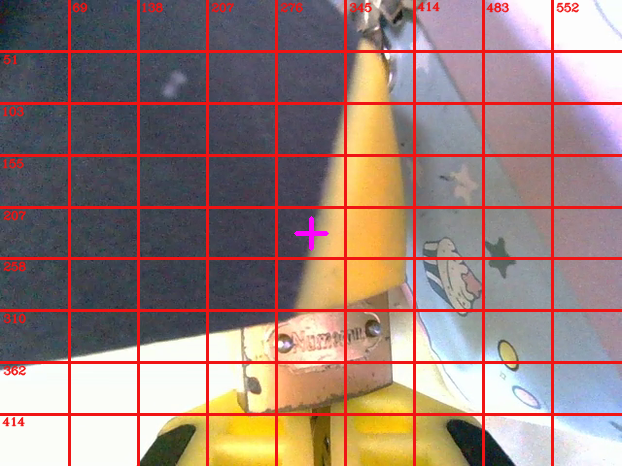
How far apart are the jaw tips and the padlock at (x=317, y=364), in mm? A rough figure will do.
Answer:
32 millimetres
